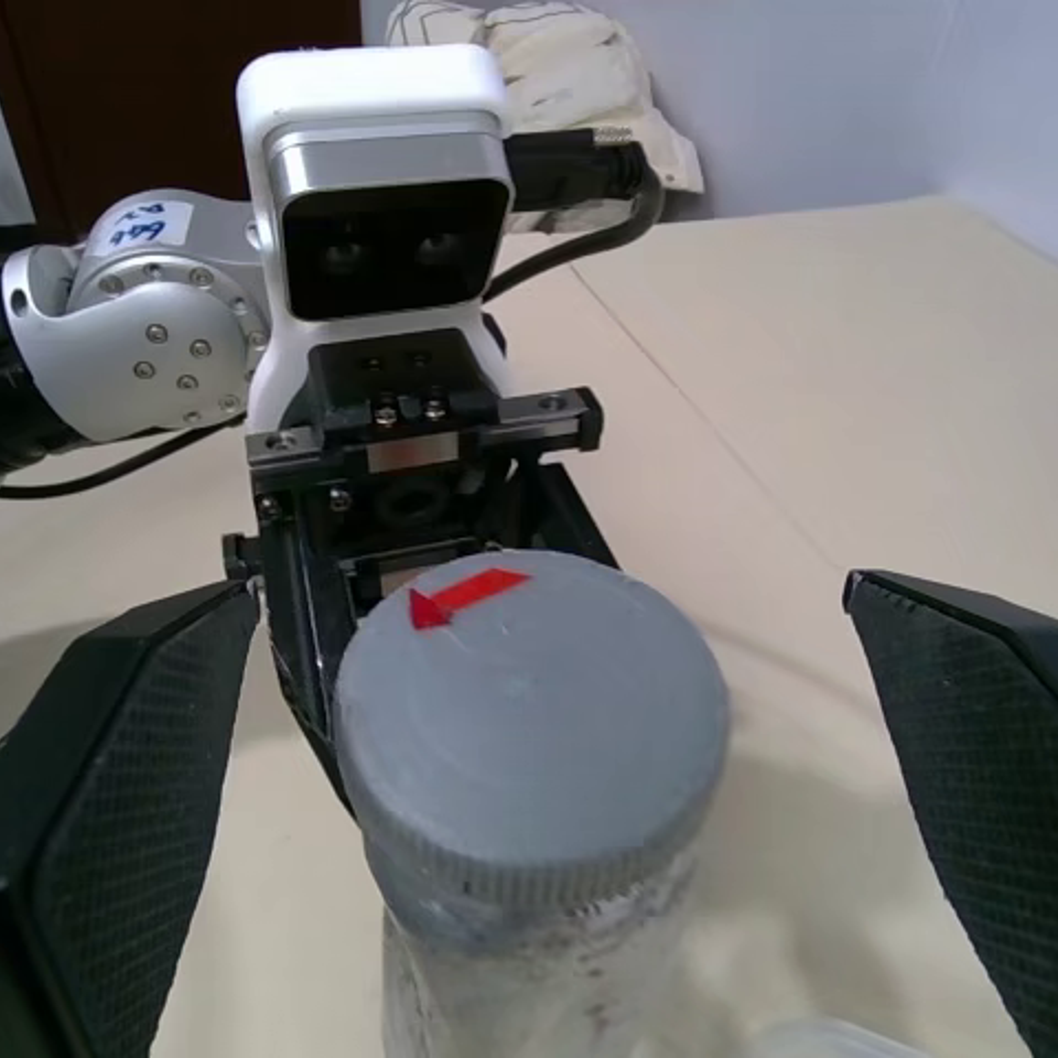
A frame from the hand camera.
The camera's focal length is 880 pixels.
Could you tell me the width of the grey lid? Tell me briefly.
It's about 0.04 m across.
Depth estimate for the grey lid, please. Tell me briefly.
0.09 m.
